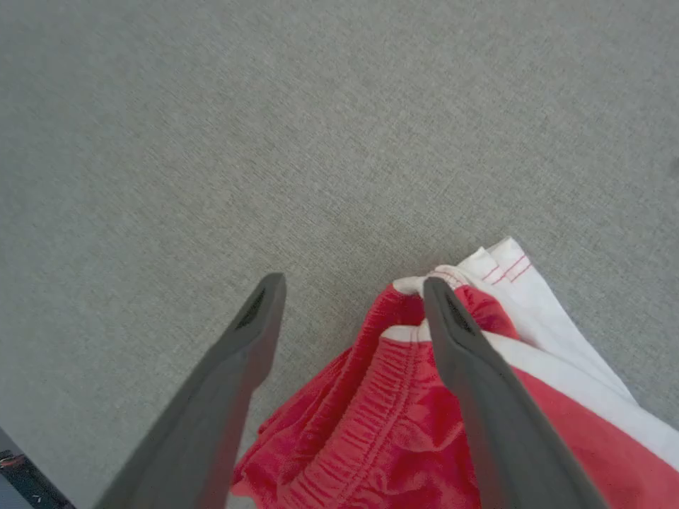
Can you tell how far the spot at (340,330) is from the camera? Report lengths in centimetres. Roughly is fine. Just the number.
17
What depth would a depth sensor at the camera report for the spot at (327,329)? Report lengths in centimetres. Roughly is fine. Just the number.
17
Tell me how far into the scene the spot at (71,419) sits, measured from the camera. Report lengths in centimetres. Roughly is fine. Just the number.
19
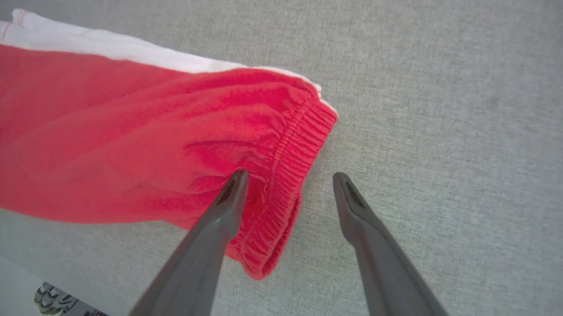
Can you tell how far the spot at (354,161) is from the camera? Report lengths in centimetres. Roughly is fine. Just the number.
13
What depth would a depth sensor at the camera report for the spot at (357,212)? Report lengths in centimetres. Roughly is fine. Just the number.
8
Tell me how far into the scene the spot at (299,238) sits, measured from the camera. Report lengths in centimetres. Roughly is fine. Just the number.
13
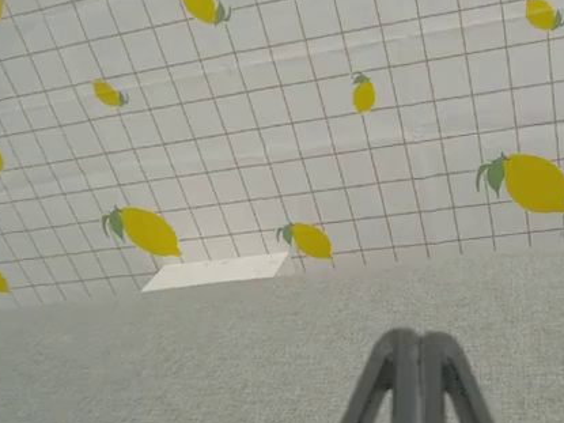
Can you tell how far the spot at (345,132) is from the camera? Report lengths in centimetres. Roughly is fine. Just the number.
90
What depth would a depth sensor at the camera report for the spot at (449,219)? Report lengths in centimetres. Roughly is fine. Just the number.
90
Tell me how far into the scene the spot at (513,215) sits, measured from the camera. Report lengths in centimetres. Roughly is fine. Just the number.
87
